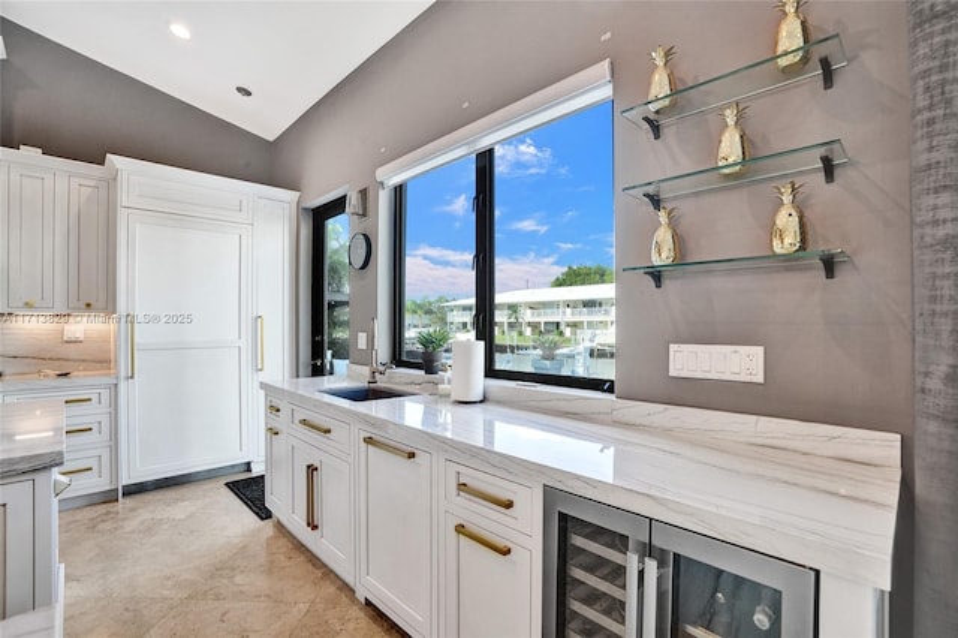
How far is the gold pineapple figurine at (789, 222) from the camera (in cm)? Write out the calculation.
Opposite edges: (788, 181), (788, 254)
Physical size ≈ 19.9 cm
Size in pixels = 254 − 181 = 73 px
Focal length ≈ 470 px
Distance = focal length × physical size ÷ size in pixels = 470 × 19.9 ÷ 73 = 128.1 cm
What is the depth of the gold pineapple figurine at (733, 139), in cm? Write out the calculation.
Opposite edges: (738, 104), (728, 174)
Physical size ≈ 21.1 cm
Size in pixels = √((738 − 728)² + (174 − 104)²) = 71 px
Distance = focal length × physical size ÷ size in pixels = 470 × 21.1 ÷ 71 = 139.7 cm
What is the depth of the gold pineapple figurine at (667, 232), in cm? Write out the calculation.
Opposite edges: (665, 206), (665, 265)
Physical size ≈ 19.3 cm
Size in pixels = 265 − 206 = 59 px
Distance = focal length × physical size ÷ size in pixels = 470 × 19.3 ÷ 59 = 153.7 cm
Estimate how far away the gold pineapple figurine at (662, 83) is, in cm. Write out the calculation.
Opposite edges: (660, 46), (659, 110)
Physical size ≈ 21.5 cm
Size in pixels = √((660 − 659)² + (110 − 46)²) = 64 px
Distance = focal length × physical size ÷ size in pixels = 470 × 21.5 ÷ 64 = 157.9 cm
